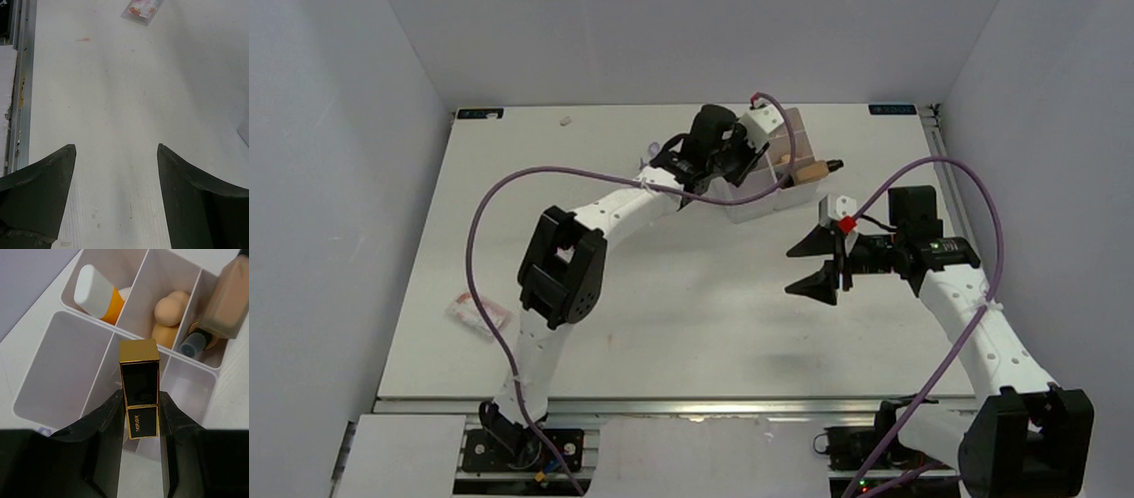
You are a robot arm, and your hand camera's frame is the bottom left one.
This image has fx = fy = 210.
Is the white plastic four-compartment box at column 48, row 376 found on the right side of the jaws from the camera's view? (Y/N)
N

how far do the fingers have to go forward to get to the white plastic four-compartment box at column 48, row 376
3.2 cm

